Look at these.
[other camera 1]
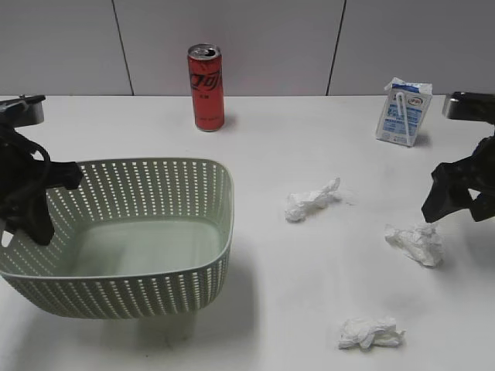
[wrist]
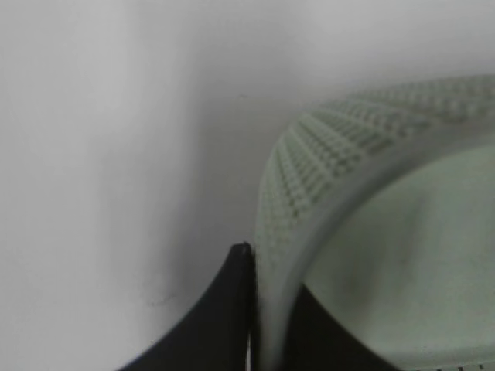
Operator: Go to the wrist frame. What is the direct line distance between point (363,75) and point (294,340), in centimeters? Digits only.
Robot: 15
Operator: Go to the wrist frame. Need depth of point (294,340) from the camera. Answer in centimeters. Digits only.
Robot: 7
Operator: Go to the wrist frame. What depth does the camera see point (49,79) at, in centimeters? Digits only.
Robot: 18
